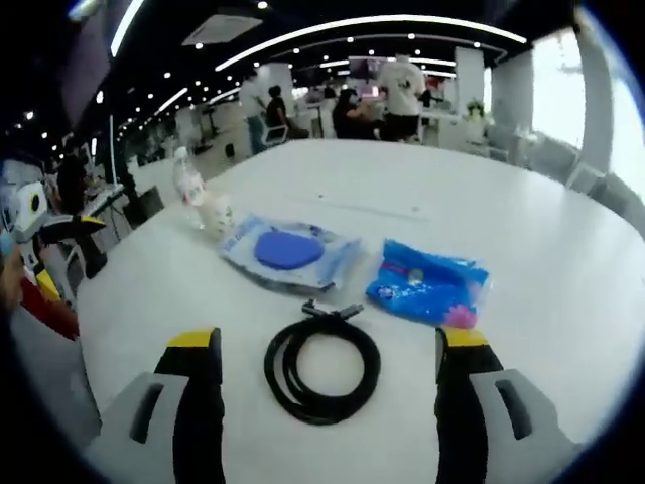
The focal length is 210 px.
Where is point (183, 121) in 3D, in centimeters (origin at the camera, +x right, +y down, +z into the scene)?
(-313.0, -254.5, 338.7)

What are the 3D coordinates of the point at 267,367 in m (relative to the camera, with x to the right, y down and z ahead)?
(-0.055, 0.119, 0.165)

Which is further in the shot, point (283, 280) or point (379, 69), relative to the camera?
point (379, 69)

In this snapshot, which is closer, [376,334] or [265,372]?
[265,372]

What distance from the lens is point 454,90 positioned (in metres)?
3.368

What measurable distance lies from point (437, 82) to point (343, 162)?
493.8 centimetres

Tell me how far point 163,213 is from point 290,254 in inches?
20.58

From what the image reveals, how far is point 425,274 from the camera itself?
22.0 centimetres

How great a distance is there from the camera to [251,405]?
0.142m

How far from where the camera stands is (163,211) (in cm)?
53.6

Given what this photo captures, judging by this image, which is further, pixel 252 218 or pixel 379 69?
pixel 379 69

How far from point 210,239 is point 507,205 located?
25.44 inches

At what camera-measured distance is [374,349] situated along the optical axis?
0.169m

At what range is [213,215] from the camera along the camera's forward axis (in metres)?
0.328

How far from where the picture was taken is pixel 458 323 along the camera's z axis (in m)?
0.176

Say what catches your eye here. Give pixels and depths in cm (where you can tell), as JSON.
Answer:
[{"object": "packet", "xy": [428, 288], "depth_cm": 21.3}, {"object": "bag", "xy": [287, 249], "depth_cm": 29.9}, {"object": "cable", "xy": [323, 368]}, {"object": "bottle", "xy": [185, 180], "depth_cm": 34.1}]

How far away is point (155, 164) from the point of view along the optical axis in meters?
1.520

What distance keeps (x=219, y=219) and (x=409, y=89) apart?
2443 millimetres
